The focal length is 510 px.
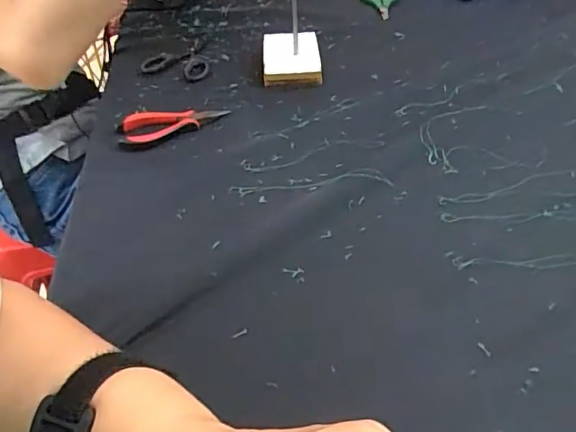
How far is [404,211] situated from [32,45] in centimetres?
35.2

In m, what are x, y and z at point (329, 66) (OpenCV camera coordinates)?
(0.052, -0.190, 0.628)

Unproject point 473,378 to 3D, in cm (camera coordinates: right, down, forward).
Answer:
(12.2, 10.6, 35.1)

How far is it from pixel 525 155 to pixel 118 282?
400 mm

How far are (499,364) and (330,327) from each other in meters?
0.117

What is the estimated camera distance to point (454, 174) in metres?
0.490

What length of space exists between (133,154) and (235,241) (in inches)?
6.42

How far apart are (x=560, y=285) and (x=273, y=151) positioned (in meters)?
0.275

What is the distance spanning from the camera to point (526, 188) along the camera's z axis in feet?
1.566

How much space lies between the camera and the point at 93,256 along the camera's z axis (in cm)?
43.1

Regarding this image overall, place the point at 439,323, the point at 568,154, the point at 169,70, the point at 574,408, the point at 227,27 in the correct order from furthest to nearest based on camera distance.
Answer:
the point at 227,27 > the point at 169,70 > the point at 568,154 > the point at 439,323 > the point at 574,408

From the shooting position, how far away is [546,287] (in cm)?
40.1

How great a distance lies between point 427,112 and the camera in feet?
1.812

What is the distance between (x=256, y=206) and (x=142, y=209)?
0.343 feet

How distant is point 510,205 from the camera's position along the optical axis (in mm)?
462

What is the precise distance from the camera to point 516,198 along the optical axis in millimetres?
471

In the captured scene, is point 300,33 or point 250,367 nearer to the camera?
point 250,367

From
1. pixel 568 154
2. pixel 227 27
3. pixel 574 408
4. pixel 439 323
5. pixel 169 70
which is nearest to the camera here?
pixel 574 408

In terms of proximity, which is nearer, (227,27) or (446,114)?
(446,114)

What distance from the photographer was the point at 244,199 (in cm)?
47.4

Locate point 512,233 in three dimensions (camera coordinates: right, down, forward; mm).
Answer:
(191, 13, 441)

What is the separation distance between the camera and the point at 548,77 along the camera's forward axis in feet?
1.942

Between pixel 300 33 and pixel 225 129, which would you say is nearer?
pixel 225 129
